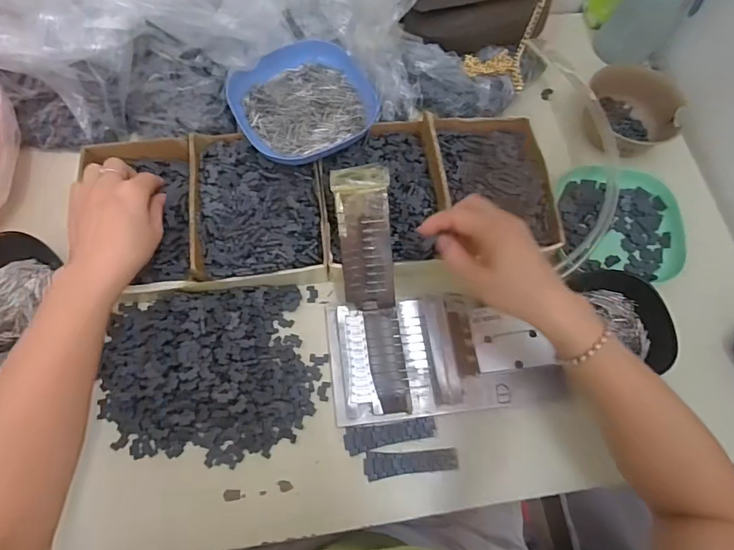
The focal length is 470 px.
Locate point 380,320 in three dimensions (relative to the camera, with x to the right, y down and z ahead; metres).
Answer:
(0.013, 0.044, 0.456)

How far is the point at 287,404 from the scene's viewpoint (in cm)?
43.0

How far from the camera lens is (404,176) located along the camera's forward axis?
498 millimetres

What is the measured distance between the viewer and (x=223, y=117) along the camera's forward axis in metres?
0.507

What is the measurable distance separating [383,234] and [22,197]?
1.296 feet

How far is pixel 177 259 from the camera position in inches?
18.01

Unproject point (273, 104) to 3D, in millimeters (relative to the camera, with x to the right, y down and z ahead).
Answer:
(-100, -183, 498)

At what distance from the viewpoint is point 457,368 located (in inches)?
17.04

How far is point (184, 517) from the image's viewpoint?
39.9 centimetres

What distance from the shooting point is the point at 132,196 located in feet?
1.272

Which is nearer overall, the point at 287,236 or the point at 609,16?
the point at 287,236

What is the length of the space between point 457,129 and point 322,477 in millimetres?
389

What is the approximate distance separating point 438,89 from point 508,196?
164 millimetres

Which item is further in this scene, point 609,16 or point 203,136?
point 609,16

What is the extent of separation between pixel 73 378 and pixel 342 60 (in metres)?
0.404

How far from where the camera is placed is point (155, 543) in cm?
39.0

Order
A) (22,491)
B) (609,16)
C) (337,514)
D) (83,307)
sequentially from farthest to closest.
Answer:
(609,16), (337,514), (83,307), (22,491)

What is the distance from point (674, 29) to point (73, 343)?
69.1 cm

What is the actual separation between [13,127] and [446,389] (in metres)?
0.494

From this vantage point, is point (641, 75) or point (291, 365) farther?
point (641, 75)

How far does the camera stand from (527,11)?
1.754 ft

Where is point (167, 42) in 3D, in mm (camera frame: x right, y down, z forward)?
(-216, -252, 504)

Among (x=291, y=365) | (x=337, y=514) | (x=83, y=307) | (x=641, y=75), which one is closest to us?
(x=83, y=307)
